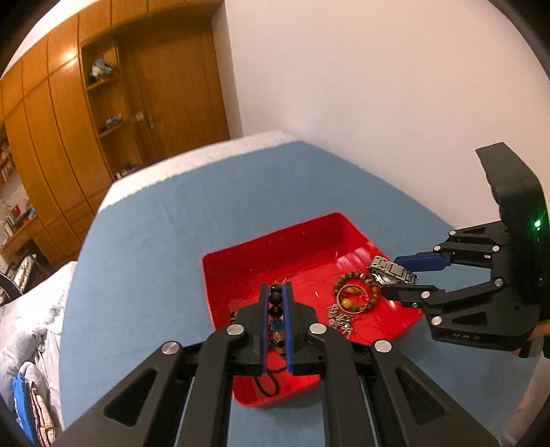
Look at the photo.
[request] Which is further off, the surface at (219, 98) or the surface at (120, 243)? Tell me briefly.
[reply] The surface at (219, 98), I'd say.
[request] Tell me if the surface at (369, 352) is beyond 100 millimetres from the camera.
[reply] No.
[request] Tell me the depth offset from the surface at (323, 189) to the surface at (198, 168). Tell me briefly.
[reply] 224 millimetres more distance.
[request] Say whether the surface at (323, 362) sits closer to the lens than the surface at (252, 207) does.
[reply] Yes.
